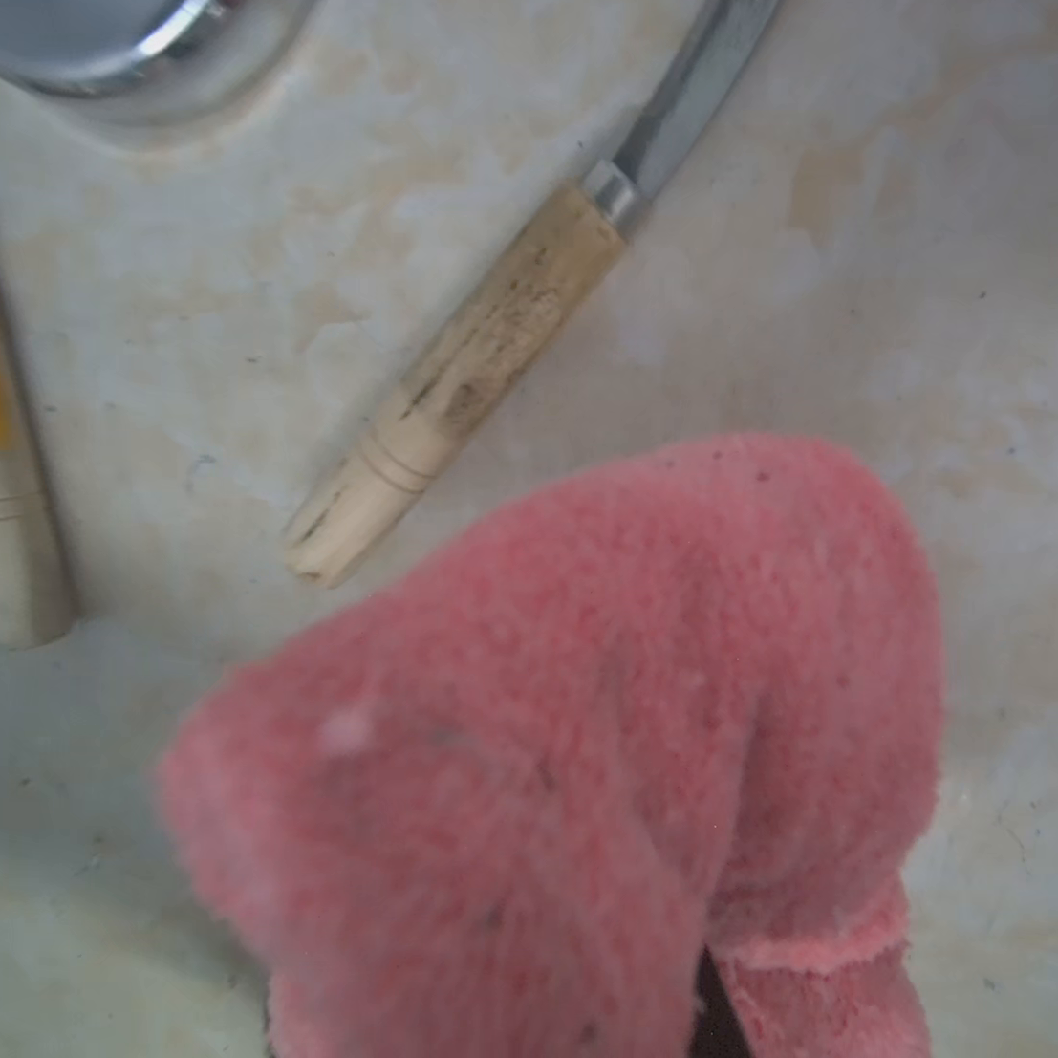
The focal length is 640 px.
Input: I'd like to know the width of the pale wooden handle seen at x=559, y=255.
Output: approximately 2.3 cm
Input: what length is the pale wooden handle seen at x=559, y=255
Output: approximately 13.1 cm
